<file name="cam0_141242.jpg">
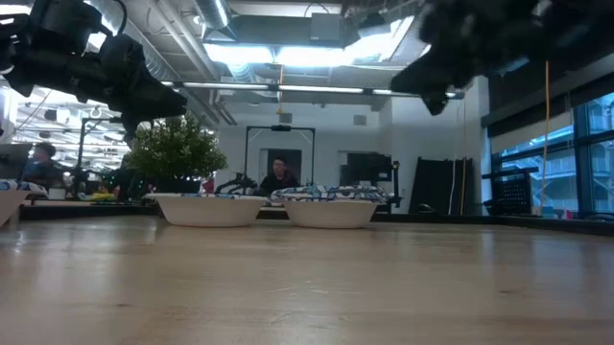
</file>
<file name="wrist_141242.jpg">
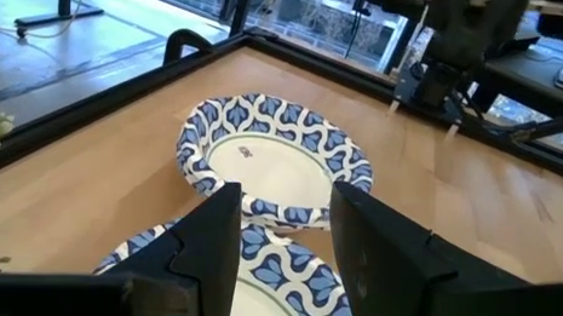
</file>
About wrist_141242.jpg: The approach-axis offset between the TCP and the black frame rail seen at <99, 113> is 33.2 centimeters.
